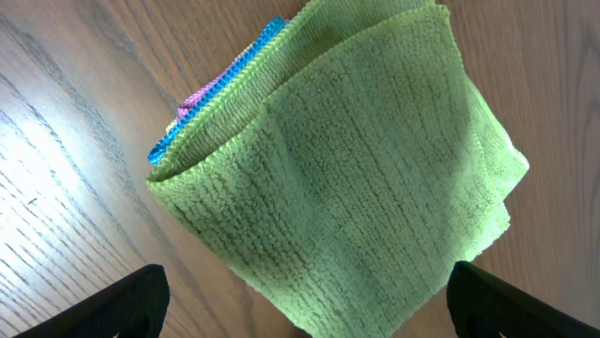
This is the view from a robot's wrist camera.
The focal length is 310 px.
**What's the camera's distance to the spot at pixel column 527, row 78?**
335 mm

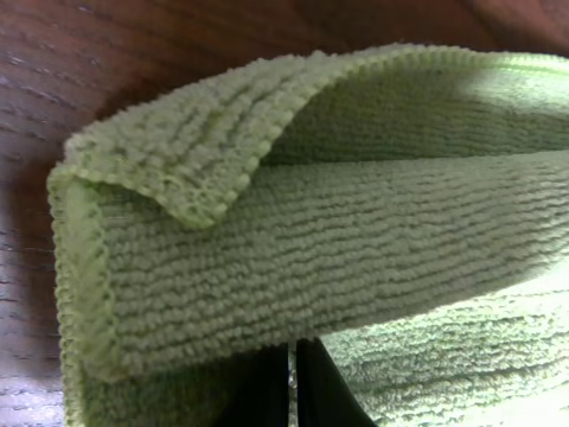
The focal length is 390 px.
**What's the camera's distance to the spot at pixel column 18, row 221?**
71 mm

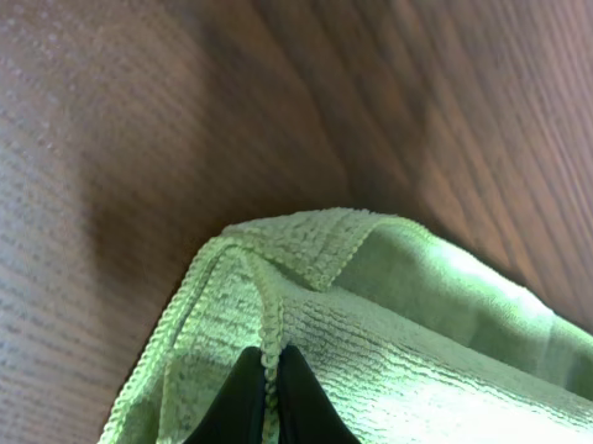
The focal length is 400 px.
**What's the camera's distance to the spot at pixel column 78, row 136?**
97 mm

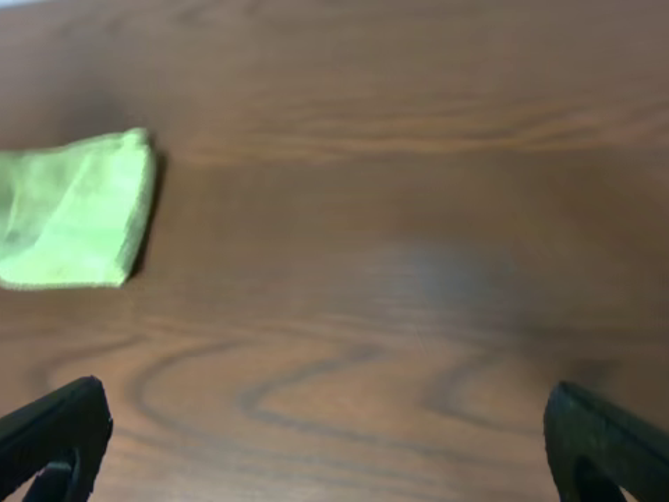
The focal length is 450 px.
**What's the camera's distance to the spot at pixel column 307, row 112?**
464 mm

